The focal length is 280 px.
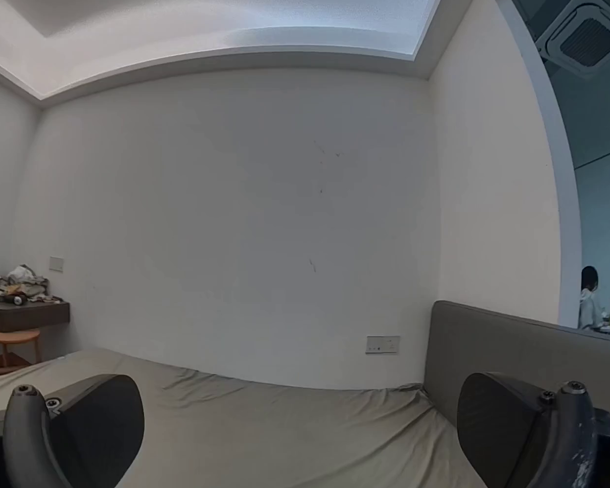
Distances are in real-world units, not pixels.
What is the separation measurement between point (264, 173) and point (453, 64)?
1205 mm

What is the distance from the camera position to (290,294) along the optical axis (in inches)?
55.02

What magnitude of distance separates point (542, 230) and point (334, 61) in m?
1.44

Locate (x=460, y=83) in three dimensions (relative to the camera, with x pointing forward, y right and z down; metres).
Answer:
(1.093, 0.780, -0.797)

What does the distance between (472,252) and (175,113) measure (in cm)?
183.5

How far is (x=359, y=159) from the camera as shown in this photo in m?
1.45

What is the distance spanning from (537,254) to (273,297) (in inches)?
46.08

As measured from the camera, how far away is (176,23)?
144.4 centimetres

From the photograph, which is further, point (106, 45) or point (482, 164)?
point (106, 45)

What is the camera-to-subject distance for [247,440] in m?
0.82

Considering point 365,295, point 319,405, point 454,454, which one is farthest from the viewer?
point 365,295

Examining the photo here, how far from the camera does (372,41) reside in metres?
1.43

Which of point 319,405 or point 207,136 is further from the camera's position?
point 207,136

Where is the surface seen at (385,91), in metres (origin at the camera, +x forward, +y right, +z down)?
(1.482, 0.489, -0.928)

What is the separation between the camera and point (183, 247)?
1437 millimetres

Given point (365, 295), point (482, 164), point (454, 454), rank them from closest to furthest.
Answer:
1. point (454, 454)
2. point (482, 164)
3. point (365, 295)

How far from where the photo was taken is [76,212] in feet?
4.87

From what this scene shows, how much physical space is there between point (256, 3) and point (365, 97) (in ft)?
3.27

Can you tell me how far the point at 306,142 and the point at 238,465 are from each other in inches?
59.12

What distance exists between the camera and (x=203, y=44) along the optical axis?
147.4 cm

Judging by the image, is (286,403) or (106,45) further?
(106,45)

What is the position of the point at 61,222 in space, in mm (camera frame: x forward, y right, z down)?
(1484, -1745, -144)

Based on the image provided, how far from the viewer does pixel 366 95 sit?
4.867ft
